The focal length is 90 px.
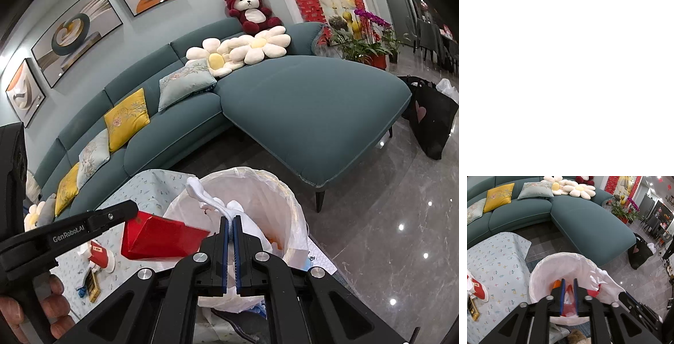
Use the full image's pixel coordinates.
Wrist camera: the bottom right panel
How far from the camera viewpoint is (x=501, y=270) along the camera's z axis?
0.828 feet

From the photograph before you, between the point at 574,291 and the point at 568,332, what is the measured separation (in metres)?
0.270

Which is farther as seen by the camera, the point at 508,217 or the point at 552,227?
the point at 552,227

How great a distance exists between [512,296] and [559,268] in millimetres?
223

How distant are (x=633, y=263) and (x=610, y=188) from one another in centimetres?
151.2

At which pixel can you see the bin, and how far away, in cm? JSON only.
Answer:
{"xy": [543, 268], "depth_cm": 30.0}

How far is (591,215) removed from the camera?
0.704 metres

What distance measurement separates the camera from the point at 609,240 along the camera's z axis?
57.2 centimetres

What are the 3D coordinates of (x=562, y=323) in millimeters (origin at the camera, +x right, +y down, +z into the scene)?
(-21, 165, 185)

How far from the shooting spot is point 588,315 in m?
0.066

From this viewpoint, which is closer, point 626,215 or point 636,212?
point 626,215

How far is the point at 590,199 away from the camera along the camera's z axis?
108.7 centimetres

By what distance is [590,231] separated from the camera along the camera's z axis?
56.0cm

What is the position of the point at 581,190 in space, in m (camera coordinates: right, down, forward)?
(0.171, -1.059, 1.013)

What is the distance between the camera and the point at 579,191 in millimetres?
985

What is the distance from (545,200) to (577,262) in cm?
87.7

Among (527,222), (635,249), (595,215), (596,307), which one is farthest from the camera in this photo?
(635,249)

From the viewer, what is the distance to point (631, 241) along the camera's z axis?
28.47 inches
